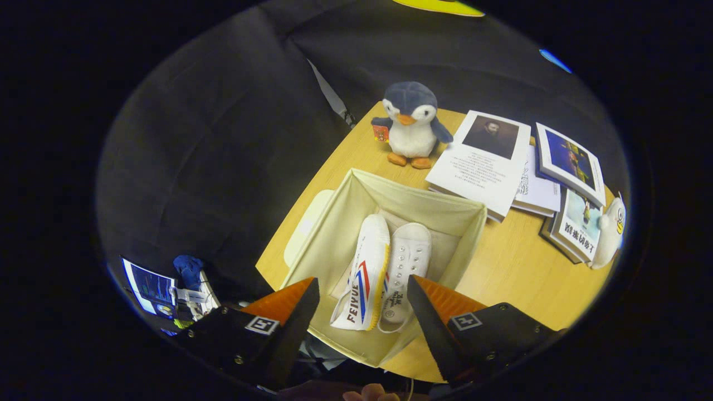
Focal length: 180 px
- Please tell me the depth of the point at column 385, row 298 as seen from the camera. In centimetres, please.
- 26.2 cm
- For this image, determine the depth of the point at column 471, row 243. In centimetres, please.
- 17.9 cm
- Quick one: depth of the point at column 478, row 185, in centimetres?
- 27.9 cm
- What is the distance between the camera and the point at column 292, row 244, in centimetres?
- 46.5 cm
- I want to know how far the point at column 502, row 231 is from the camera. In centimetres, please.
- 29.5 cm
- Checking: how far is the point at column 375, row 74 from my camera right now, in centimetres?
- 56.1 cm
